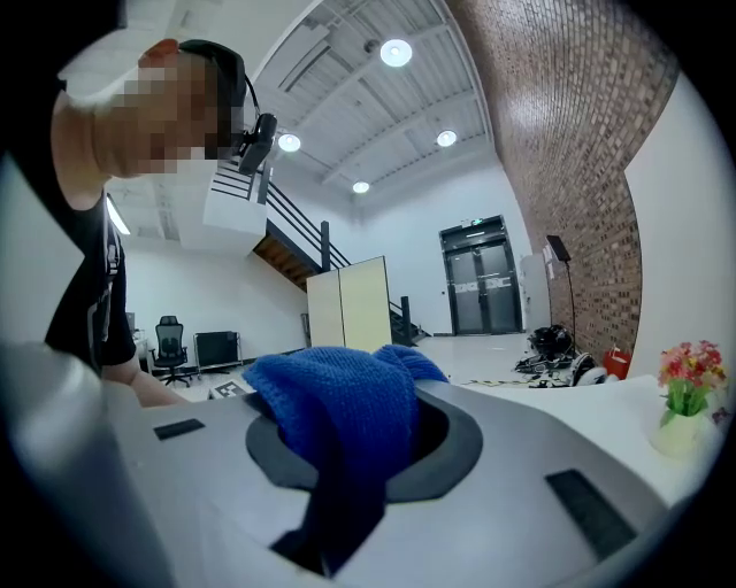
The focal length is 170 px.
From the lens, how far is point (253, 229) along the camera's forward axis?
8.735ft

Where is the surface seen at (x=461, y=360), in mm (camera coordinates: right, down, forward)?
(1744, 1297, 2858)

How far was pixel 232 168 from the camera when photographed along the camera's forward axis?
2486 millimetres

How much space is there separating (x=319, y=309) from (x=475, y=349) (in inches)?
133.25

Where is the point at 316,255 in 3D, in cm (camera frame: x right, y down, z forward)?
(-141.6, -97.2, 470.7)

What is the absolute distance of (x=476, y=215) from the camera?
4403 millimetres

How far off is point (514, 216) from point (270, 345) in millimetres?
7310

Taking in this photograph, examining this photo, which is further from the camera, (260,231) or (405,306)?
(405,306)

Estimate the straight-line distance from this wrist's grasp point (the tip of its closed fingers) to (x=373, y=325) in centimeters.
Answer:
250.9

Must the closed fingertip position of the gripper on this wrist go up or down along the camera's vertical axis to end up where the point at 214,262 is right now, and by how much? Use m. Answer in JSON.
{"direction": "up", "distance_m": 0.674}

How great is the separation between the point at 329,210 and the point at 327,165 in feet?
5.325

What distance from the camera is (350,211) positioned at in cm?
676.6

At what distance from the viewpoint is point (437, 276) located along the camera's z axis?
516.4cm

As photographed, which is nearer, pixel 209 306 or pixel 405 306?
pixel 209 306

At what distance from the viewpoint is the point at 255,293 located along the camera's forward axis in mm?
3815

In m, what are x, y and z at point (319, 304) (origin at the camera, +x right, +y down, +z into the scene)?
(-0.931, 0.285, 3.271)

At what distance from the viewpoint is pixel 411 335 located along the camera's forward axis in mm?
4449

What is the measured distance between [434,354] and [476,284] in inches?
101.25

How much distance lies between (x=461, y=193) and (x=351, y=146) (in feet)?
12.413

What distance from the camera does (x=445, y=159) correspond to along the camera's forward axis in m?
4.760

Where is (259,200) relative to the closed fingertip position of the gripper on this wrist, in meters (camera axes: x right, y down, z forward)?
(-2.096, -1.805, 2.737)

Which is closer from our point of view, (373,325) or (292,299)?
(373,325)

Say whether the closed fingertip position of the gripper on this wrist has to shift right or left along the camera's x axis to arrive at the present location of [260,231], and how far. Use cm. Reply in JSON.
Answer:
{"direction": "left", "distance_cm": 191.7}

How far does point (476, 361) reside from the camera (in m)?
2.650

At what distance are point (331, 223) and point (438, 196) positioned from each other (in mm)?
3767
